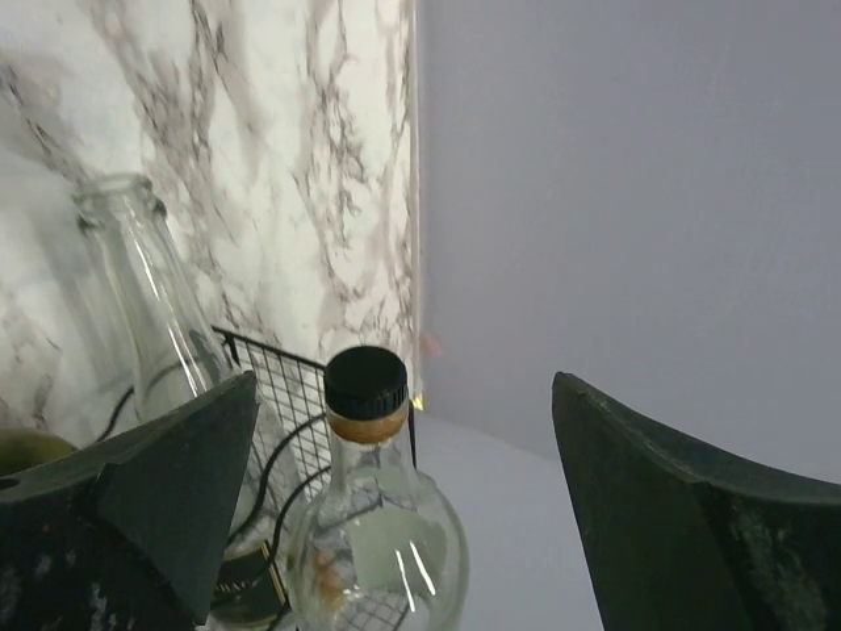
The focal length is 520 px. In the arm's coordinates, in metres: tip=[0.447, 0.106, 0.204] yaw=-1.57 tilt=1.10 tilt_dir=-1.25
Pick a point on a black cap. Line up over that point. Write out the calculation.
Black cap: pixel (365, 380)
Going straight down, the gripper lands at: (39, 260)
Offset right in the image ≈ 0.011 m
Offset up in the image ≈ -0.014 m
Image right, in the arm's axes = (cos(yaw), sin(yaw)) = (cos(-1.57), sin(-1.57)) = (0.001, -1.000)
Image up, in the arm's axes = (-sin(yaw), cos(yaw)) = (1.000, 0.001)
Move = offset right · image right + offset up · image up = 0.011 · (0.001, -1.000) + (-0.014) · (1.000, 0.001) = (-0.014, -0.011) m
Target = tip + move = (0.447, 0.106) + (-0.014, -0.011) = (0.433, 0.095) m
Distance to move = √((-0.014)² + (-0.011)²) = 0.018 m
Lined up before moving (within 0.02 m)? 0.018 < 0.02, so yes
